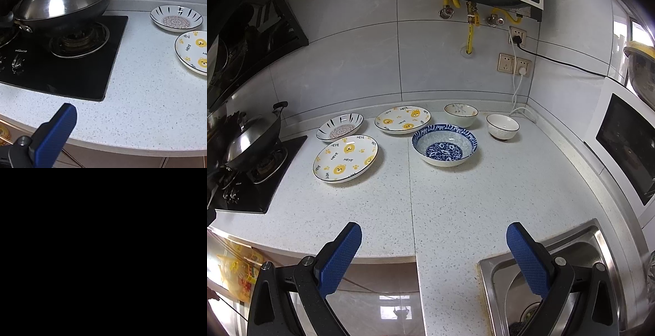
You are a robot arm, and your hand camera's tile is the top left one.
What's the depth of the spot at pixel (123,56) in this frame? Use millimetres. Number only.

463

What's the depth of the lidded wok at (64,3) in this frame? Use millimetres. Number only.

365

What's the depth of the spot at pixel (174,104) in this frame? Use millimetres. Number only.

333

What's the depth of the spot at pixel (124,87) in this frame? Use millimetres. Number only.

389

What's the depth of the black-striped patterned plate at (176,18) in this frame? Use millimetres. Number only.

568

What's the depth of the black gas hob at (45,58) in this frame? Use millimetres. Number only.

500

